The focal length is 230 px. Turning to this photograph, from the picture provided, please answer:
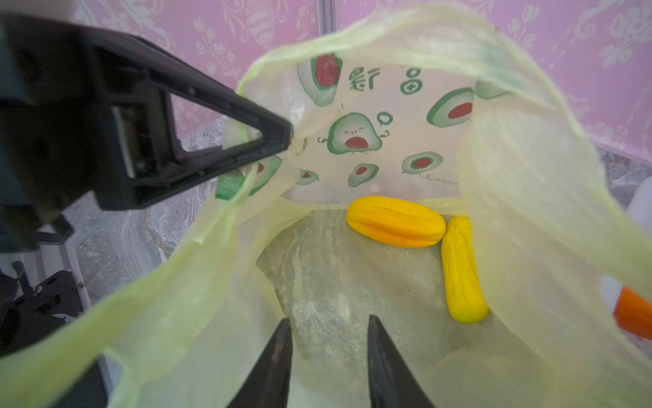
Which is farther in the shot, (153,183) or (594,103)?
(594,103)

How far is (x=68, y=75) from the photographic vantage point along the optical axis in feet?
0.245

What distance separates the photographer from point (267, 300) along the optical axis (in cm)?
28.5

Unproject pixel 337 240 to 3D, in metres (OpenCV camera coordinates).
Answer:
(0.013, 0.056, 0.324)

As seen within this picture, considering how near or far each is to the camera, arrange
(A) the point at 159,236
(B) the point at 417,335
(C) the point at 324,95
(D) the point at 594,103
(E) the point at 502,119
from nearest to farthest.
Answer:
(E) the point at 502,119, (C) the point at 324,95, (B) the point at 417,335, (A) the point at 159,236, (D) the point at 594,103

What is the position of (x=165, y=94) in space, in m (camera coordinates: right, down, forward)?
(-0.076, -0.046, 0.107)

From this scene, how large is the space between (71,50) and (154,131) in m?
0.032

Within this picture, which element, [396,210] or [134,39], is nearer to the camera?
[134,39]

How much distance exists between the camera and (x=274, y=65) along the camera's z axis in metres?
0.107

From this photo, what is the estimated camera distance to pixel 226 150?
122 mm

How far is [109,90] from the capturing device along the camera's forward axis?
0.084 meters

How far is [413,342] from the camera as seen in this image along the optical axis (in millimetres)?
249

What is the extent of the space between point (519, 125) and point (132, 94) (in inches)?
6.26

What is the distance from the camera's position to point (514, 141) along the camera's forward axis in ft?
0.336

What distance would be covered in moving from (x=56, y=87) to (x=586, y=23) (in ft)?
1.956

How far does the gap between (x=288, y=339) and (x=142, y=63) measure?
11.0cm

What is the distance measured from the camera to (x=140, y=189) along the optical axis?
104mm

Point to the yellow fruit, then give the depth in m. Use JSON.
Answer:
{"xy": [460, 269], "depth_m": 0.253}
